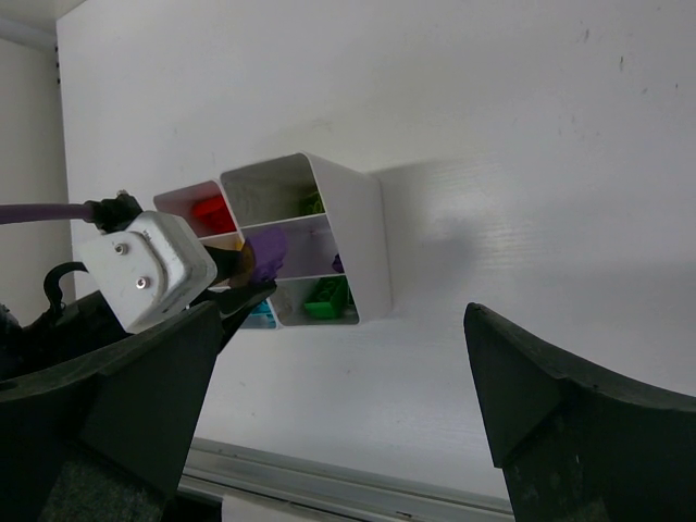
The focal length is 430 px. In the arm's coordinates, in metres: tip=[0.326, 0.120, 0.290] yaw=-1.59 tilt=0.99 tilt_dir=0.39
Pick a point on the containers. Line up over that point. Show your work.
Containers: pixel (353, 240)
Going straight down, the gripper lands at: (510, 280)
Gap right in the picture ≈ -0.117 m
Gap up in the picture ≈ 0.036 m
Picture right, in the arm's axes = (cos(yaw), sin(yaw)) = (cos(-1.59), sin(-1.59)) = (-0.019, -1.000)
Picture up, in the arm's axes = (-sin(yaw), cos(yaw)) = (1.000, -0.019)
Move = gap right × picture right + gap up × picture up = -0.117 × (-0.019, -1.000) + 0.036 × (1.000, -0.019) = (0.038, 0.116) m
New position = tip + move = (0.326, 0.120) + (0.038, 0.116) = (0.364, 0.236) m
Distance to move = √(0.038² + 0.116²) = 0.122 m
Already lined up (within 0.02 m)? 0.122 ≥ 0.02, so no
